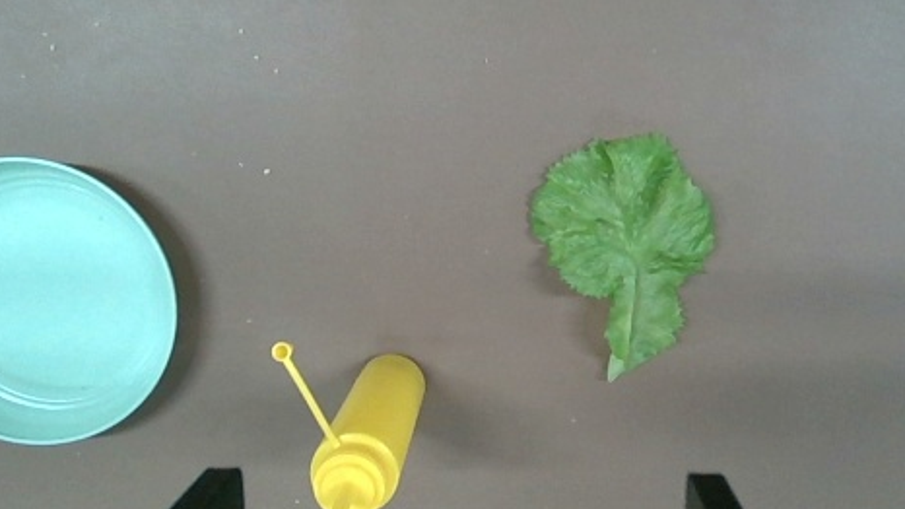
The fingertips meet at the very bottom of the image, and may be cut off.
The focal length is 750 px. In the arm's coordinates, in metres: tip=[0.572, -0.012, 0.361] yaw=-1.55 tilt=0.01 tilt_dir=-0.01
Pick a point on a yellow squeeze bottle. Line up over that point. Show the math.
Yellow squeeze bottle: pixel (358, 457)
Going straight down, the gripper lands at: (500, 249)
Error right in the picture ≈ -0.073 m
Error up in the picture ≈ -0.087 m
Picture right, in the arm's axes = (cos(yaw), sin(yaw)) = (cos(-1.55), sin(-1.55)) = (0.021, -1.000)
Picture up, in the arm's axes = (-sin(yaw), cos(yaw)) = (1.000, 0.021)
Move = error right · picture right + error up · picture up = -0.073 · (0.021, -1.000) + (-0.087) · (1.000, 0.021) = (-0.089, 0.071) m
Target = tip + move = (0.572, -0.012) + (-0.089, 0.071) = (0.483, 0.059) m
Distance to move = √((-0.089)² + 0.071²) = 0.114 m
Lined up before the move (within 0.02 m)? 0.114 ≥ 0.02, so no
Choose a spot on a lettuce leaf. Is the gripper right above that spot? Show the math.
Lettuce leaf: pixel (622, 218)
Going straight down, the gripper lands at: (500, 249)
Error right in the picture ≈ 0.082 m
Error up in the picture ≈ 0.021 m
Picture right, in the arm's axes = (cos(yaw), sin(yaw)) = (cos(-1.55), sin(-1.55)) = (0.021, -1.000)
Picture up, in the arm's axes = (-sin(yaw), cos(yaw)) = (1.000, 0.021)
Move = error right · picture right + error up · picture up = 0.082 · (0.021, -1.000) + 0.021 · (1.000, 0.021) = (0.023, -0.082) m
Target = tip + move = (0.572, -0.012) + (0.023, -0.082) = (0.595, -0.094) m
Distance to move = √(0.023² + (-0.082)²) = 0.085 m
Lined up (within 0.02 m)? 0.085 ≥ 0.02, so no
